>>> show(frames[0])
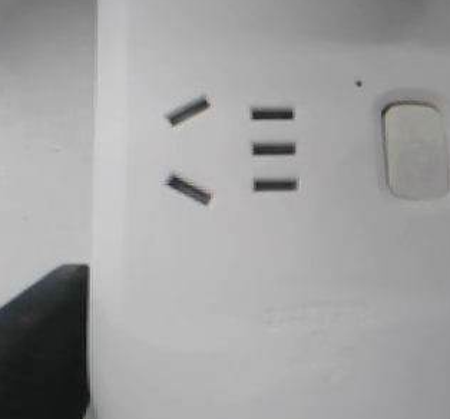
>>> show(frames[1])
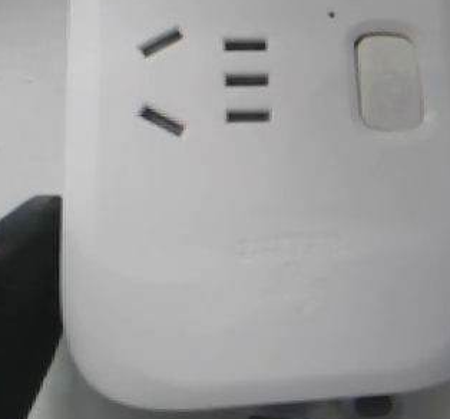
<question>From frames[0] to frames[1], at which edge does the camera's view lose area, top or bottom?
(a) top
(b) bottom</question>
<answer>(a) top</answer>
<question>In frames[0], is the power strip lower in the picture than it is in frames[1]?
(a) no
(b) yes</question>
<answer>(b) yes</answer>
